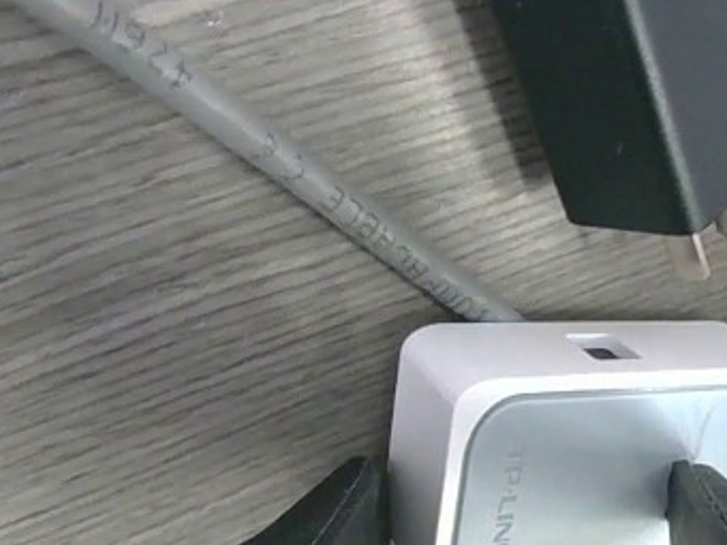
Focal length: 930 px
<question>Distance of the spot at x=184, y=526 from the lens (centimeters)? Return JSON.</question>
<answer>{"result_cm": 14.4}</answer>
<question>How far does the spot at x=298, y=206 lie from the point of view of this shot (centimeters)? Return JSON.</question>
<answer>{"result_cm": 13.5}</answer>
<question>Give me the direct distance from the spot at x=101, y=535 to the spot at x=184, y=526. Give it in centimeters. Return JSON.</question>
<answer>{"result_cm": 1.1}</answer>
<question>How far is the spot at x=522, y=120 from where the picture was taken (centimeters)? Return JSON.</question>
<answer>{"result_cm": 14.1}</answer>
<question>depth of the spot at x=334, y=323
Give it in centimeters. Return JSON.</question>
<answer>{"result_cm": 14.2}</answer>
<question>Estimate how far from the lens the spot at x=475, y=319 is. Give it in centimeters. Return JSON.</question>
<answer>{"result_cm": 14.8}</answer>
